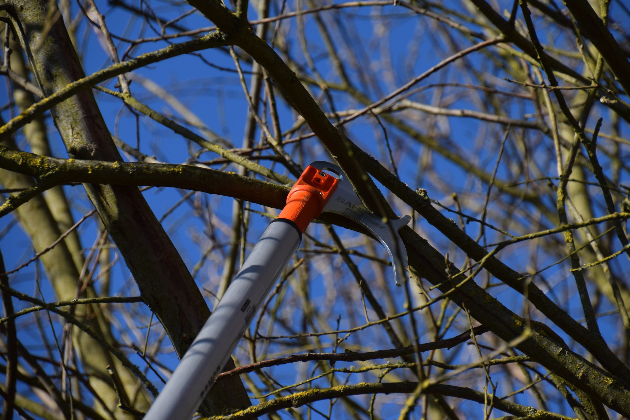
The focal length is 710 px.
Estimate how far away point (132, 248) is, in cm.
90.4
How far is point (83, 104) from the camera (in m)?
0.959
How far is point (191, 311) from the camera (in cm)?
91.3
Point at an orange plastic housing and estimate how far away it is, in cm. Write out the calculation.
Pixel: (308, 197)
Edges: (292, 221), (325, 173)
Apparent size = √((325 - 292)² + (221 - 173)²) = 58 px
Actual size ≈ 7.2 cm
Distance from the camera = focal length · actual size / apparent size = 710 · 7.2 / 58 = 88.1 cm
